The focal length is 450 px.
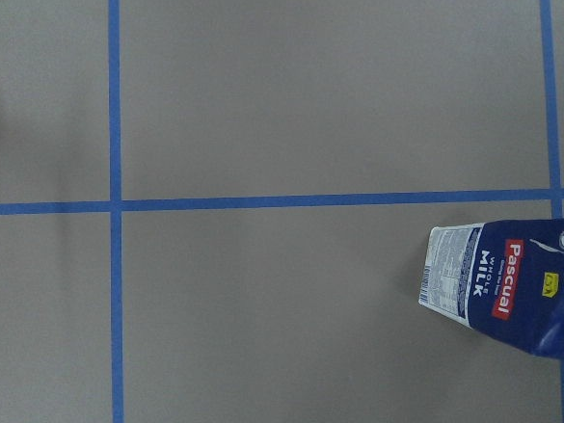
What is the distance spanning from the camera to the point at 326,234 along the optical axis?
40.8cm

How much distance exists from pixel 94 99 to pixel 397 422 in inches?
15.86

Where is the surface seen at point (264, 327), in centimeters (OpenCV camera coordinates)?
(-1.6, 10.5, 40.4)

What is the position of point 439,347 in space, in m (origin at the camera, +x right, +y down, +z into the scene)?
(0.142, 0.123, 0.402)

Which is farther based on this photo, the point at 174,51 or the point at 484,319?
the point at 174,51

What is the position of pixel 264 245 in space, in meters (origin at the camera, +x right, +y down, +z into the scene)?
(-0.016, 0.031, 0.408)

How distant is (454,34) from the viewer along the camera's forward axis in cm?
41.7

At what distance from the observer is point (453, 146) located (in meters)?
0.412

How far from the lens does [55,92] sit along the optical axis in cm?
41.8

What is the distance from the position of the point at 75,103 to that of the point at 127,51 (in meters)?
0.068

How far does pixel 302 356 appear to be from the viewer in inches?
15.85

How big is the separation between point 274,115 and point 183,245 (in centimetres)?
14.5

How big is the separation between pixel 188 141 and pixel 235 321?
0.558ft

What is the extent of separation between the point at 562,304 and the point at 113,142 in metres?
0.369

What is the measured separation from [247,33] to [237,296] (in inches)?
9.57

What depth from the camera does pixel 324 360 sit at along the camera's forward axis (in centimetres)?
40.2

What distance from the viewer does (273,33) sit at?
1.374 feet

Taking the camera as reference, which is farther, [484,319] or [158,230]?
[158,230]

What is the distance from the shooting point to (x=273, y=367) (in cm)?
40.2

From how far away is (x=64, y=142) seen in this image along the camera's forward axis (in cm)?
41.5
